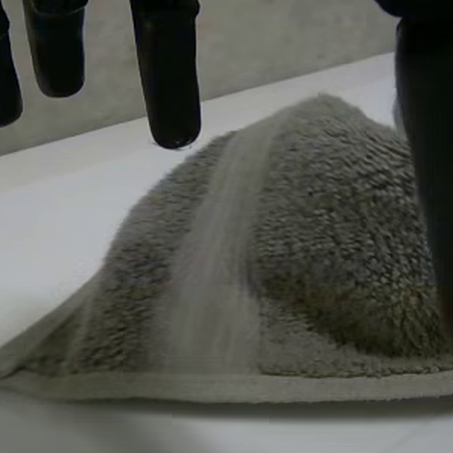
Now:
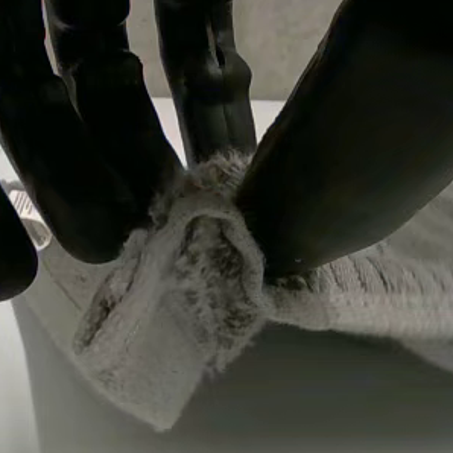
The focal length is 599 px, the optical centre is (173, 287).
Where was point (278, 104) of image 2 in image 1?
[76, 138]
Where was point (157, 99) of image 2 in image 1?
out of view
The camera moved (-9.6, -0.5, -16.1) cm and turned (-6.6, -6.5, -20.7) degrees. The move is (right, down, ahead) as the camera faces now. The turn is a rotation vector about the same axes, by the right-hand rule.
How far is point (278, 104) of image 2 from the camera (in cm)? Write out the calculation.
In image 1: (76, 138)
Lens distortion: small
With the camera's turn undone = (76, 138) rotated by (6.6, 6.5, 20.7) degrees = (214, 51)
Shift in x = 214 − 278 = -64 px
Pixels from centre = 214 − 173 = 41 px
Depth = (focal length × move right − pixels from centre × move ahead) ÷ shift = (599 × (-9.6) − 41 × (-16.1)) ÷ (-64) = (-5750.4 − (-660.1)) ÷ (-64) = -5090.3 ÷ (-64) = 79.5 cm
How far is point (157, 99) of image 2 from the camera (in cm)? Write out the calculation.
In image 1: out of view, so can't triangulate
Estimated depth ≈ 73.7 cm
